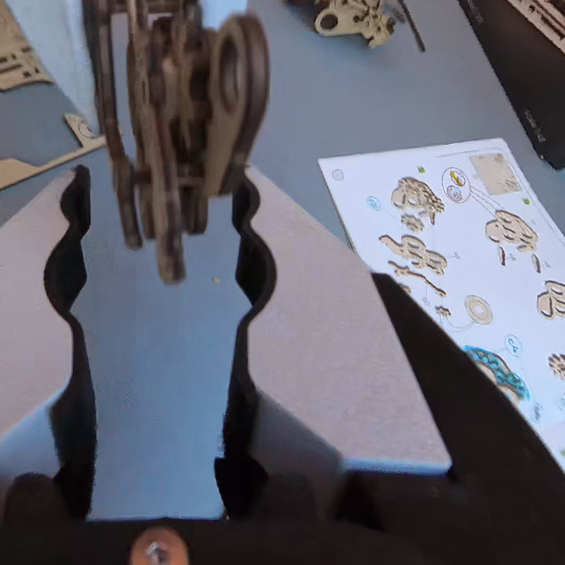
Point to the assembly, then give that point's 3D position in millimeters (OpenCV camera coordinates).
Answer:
(178, 108), at (-18, -30, 78)

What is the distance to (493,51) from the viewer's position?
1.178ft

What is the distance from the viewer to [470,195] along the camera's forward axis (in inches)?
12.28

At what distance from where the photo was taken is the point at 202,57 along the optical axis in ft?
0.231

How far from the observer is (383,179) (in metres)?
0.285

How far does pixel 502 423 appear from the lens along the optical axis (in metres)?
0.079

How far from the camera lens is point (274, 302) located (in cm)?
9.0

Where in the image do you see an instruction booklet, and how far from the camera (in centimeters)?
(473,262), 29.2 centimeters

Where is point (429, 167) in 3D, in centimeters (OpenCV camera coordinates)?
(7.8, -7.0, 30.4)

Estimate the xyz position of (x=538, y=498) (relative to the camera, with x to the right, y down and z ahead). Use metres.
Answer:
(0.028, 0.024, 0.072)

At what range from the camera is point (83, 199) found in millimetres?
114

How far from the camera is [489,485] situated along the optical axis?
2.83 inches
